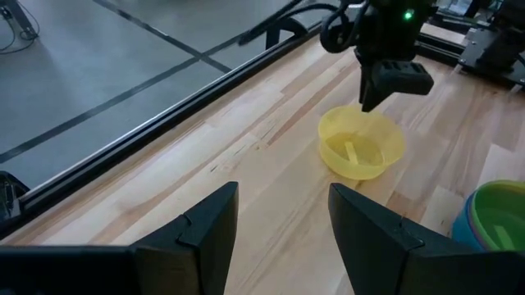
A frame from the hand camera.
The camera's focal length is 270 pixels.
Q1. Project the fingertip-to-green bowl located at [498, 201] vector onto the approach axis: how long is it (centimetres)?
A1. 16.0

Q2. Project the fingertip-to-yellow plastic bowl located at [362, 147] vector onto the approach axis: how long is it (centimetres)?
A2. 28.7

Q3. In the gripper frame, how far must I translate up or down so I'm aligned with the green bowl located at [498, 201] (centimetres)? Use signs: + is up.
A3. -9.9

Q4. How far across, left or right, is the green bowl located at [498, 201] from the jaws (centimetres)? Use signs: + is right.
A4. 25.0

